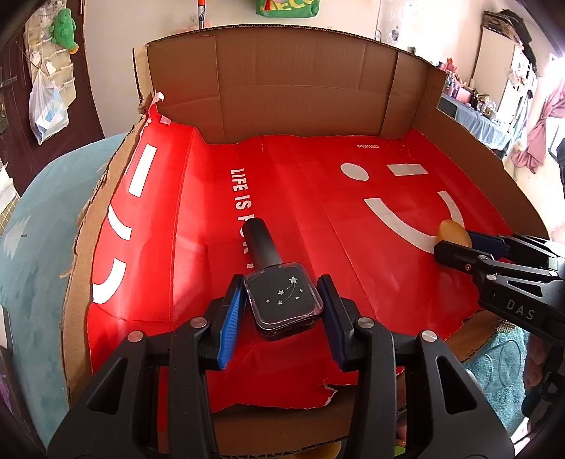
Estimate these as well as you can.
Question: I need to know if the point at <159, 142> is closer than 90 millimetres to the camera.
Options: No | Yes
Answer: No

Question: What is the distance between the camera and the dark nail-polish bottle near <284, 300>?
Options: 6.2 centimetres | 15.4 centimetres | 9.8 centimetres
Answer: 9.8 centimetres

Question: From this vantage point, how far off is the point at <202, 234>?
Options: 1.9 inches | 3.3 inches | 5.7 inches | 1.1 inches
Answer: 5.7 inches

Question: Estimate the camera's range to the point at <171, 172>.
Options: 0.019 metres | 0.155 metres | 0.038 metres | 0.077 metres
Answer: 0.155 metres

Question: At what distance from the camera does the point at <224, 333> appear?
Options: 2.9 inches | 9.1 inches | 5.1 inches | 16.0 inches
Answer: 2.9 inches

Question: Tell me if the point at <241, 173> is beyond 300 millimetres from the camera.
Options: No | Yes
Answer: No

